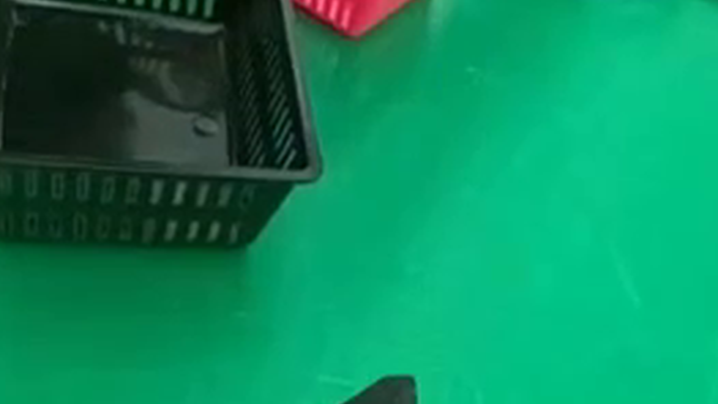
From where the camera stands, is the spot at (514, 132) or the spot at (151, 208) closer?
the spot at (151, 208)
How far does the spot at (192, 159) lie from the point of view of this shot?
14 inches
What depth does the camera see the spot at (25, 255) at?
12 inches
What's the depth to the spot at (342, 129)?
15 inches
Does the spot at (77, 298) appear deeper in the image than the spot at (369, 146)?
no
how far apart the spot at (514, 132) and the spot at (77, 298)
8 inches
